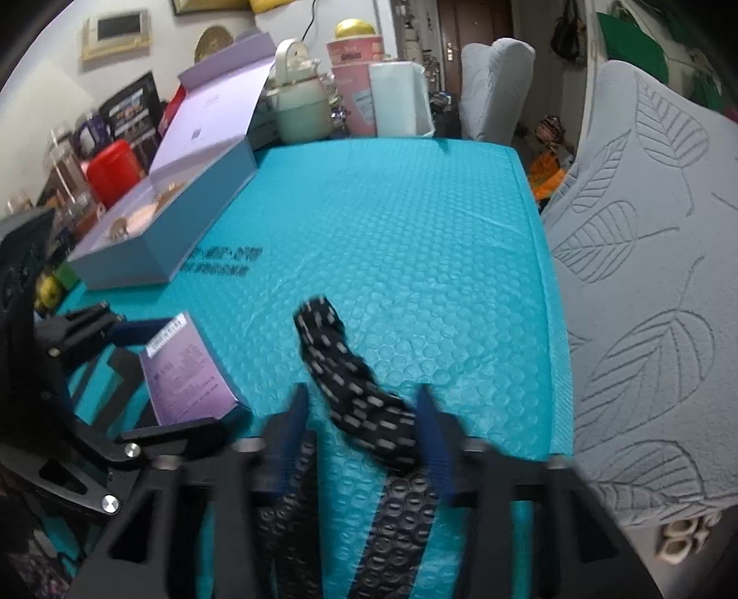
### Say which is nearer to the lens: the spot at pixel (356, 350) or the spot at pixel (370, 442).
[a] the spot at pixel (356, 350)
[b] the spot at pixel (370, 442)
b

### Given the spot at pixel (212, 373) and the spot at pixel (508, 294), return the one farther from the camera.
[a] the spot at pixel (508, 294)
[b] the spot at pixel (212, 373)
a

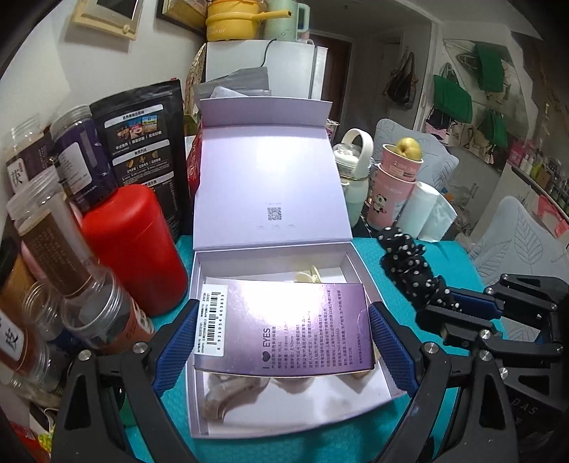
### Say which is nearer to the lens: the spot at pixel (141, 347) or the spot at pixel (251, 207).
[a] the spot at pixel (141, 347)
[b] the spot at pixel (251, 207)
a

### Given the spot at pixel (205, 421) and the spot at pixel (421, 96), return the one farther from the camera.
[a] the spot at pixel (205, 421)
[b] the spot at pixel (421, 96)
b

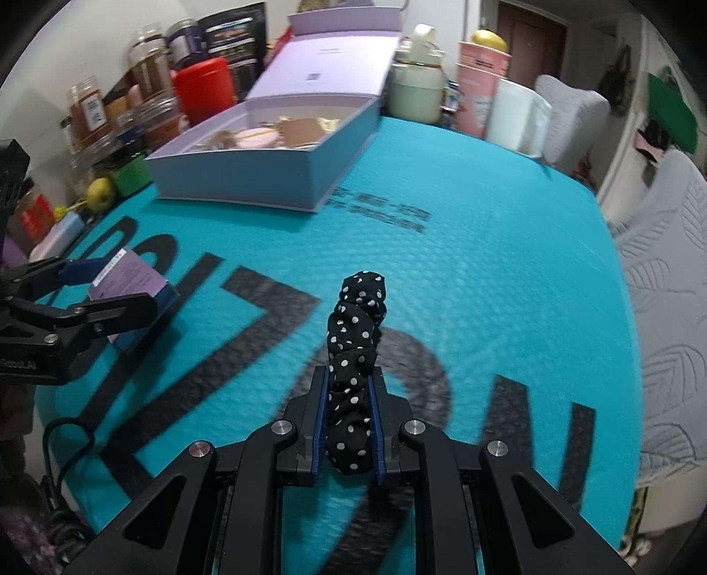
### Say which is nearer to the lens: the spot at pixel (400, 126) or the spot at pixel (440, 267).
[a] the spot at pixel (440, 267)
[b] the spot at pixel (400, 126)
a

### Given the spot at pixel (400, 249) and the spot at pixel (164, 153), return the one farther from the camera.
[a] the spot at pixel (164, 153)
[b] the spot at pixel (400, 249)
a

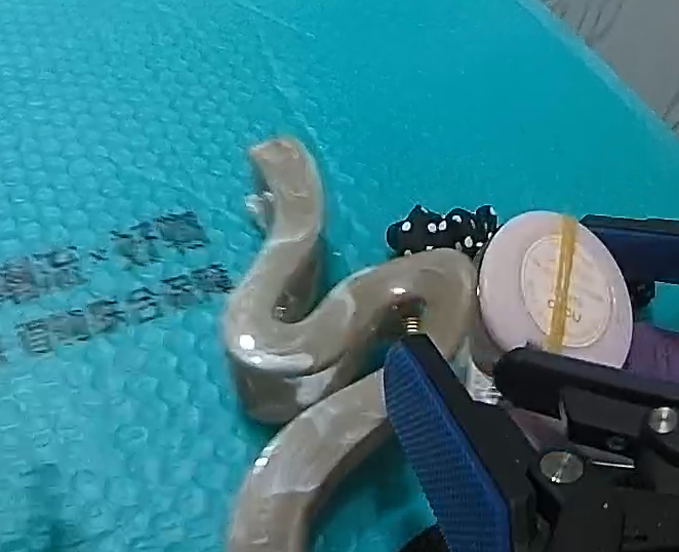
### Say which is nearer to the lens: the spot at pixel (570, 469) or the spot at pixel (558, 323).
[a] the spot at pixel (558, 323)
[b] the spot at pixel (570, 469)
b

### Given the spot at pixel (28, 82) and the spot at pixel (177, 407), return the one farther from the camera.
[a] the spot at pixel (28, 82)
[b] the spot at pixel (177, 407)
a

